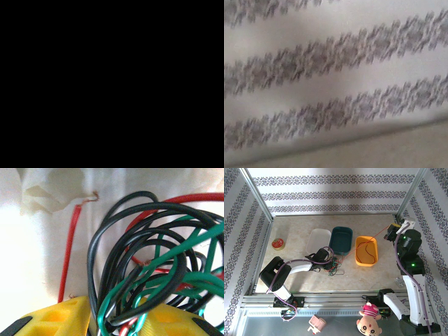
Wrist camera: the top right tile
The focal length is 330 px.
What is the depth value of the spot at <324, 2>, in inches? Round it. 22 in
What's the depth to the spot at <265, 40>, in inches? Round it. 24 in
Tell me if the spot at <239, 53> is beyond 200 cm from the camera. No
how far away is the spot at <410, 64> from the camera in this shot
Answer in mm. 629 mm
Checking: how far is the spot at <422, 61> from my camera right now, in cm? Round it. 63 cm
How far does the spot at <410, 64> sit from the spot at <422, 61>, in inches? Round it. 1 in
